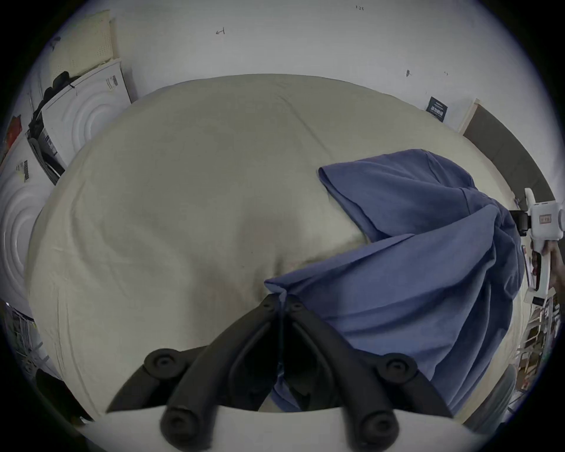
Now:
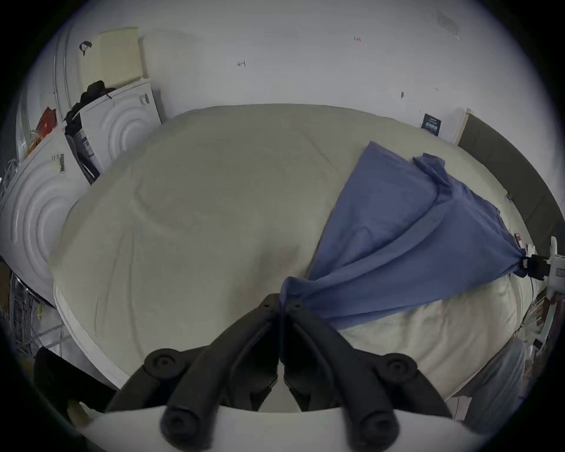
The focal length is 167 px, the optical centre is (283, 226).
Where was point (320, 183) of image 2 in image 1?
[303, 184]
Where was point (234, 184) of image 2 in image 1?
[166, 189]
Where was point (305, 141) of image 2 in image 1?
[286, 114]
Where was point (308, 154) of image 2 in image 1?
[287, 132]
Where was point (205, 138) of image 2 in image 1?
[160, 118]
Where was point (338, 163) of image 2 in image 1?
[334, 148]
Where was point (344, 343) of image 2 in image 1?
on the gripper
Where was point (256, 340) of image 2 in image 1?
on the gripper
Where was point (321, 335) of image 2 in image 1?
on the gripper
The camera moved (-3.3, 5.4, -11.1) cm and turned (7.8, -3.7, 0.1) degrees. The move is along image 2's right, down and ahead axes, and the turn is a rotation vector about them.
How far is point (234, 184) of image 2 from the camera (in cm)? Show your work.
In image 1: (166, 189)
Lens distortion: too large to triangulate
Depth ≈ 27.5 cm
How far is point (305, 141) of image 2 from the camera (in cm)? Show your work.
In image 1: (286, 114)
Lens distortion: too large to triangulate
Depth ≈ 38.3 cm
